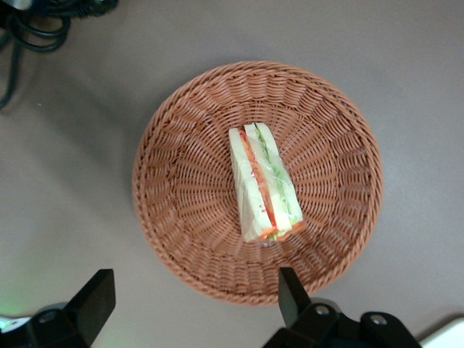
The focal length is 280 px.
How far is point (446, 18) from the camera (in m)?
0.327
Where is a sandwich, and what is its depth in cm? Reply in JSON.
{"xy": [263, 183], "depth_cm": 28.0}
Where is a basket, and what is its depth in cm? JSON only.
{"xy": [181, 181], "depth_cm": 37.1}
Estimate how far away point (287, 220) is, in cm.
25.6
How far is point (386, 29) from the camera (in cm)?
33.2
